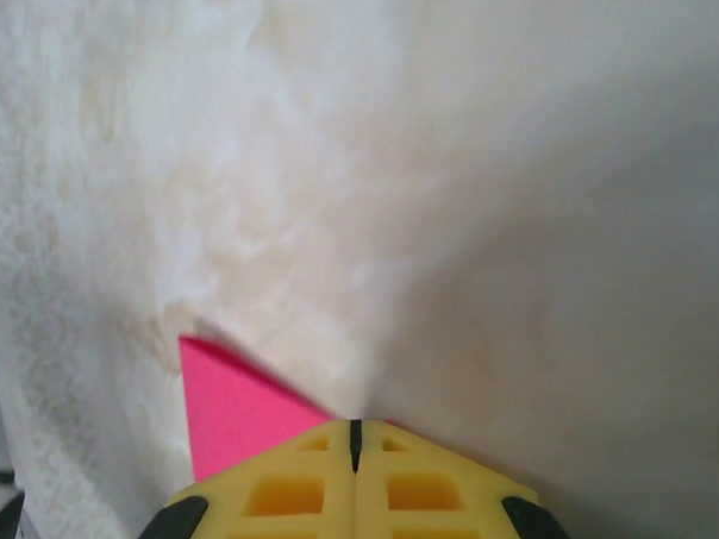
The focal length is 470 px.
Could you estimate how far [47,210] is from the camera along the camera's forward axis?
24.2 cm

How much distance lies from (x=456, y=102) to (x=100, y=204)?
163mm

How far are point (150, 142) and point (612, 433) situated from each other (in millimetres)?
140

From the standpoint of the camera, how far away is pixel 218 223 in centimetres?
12.2

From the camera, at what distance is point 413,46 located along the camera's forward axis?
0.073 m

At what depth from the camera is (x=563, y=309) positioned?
63mm

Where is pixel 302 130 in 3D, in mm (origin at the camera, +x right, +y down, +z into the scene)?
(-11, -28, 93)

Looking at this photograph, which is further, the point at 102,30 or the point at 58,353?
the point at 58,353

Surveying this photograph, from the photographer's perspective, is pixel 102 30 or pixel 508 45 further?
pixel 102 30

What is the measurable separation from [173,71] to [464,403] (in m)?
0.112

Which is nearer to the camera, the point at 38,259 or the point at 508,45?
the point at 508,45

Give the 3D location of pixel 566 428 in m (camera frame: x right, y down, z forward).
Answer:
(0.029, 0.023, 0.066)

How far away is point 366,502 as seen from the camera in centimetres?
6.2

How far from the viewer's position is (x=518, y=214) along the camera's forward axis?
6.6 centimetres

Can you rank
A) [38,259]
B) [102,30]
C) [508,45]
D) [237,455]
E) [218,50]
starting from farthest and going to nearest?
[38,259], [102,30], [237,455], [218,50], [508,45]

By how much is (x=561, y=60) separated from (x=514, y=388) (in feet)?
0.151

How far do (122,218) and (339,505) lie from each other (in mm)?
145

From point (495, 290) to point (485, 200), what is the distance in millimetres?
14

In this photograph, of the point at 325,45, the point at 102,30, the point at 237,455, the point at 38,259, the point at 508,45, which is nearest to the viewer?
the point at 508,45

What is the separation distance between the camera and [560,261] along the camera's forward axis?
0.063 metres

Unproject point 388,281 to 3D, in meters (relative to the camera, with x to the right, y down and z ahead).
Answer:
(0.005, 0.002, 0.084)

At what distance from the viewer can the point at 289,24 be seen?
0.297 ft

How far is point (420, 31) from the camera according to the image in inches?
2.80
